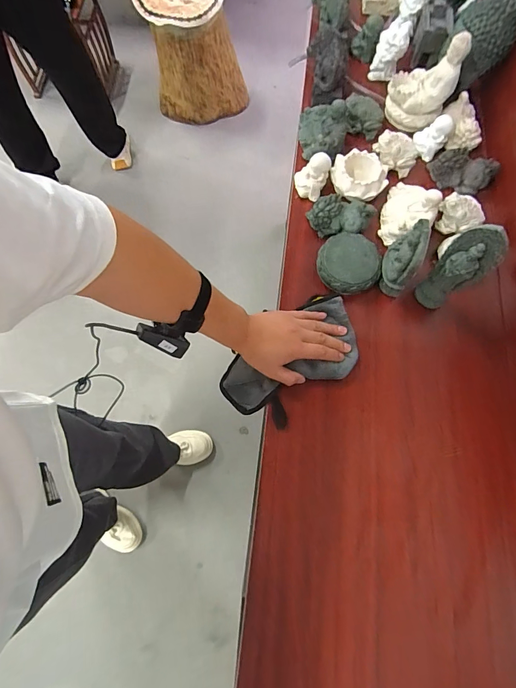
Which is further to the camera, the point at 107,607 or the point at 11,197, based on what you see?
the point at 107,607

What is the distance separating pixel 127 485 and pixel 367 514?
2.823 feet

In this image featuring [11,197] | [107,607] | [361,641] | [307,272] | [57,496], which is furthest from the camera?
[107,607]

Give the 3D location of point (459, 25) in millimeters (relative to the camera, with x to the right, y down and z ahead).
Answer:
(376, -593, 658)

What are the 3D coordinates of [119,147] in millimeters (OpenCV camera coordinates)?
(-693, -983, 1769)

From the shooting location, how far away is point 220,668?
1.197 meters

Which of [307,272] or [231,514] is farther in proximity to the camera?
[231,514]

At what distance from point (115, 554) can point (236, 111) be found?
2183 millimetres

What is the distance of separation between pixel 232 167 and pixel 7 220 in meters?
1.930

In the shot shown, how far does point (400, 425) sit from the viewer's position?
0.563m

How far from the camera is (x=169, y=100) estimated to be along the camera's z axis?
6.182 feet

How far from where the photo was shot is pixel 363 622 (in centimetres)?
48.3

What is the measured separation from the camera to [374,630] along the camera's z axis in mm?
478

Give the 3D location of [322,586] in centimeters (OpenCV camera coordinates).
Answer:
(9.2, 34.6, 50.5)

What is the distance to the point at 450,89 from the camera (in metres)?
0.681

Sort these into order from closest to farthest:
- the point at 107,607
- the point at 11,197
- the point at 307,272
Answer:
the point at 11,197
the point at 307,272
the point at 107,607

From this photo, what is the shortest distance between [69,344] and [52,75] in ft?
3.820

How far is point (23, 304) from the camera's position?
0.292 meters

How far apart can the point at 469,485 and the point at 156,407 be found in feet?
3.894

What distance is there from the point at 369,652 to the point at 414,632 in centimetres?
6.5

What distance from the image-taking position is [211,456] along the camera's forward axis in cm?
142.6

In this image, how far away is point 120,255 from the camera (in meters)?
0.365
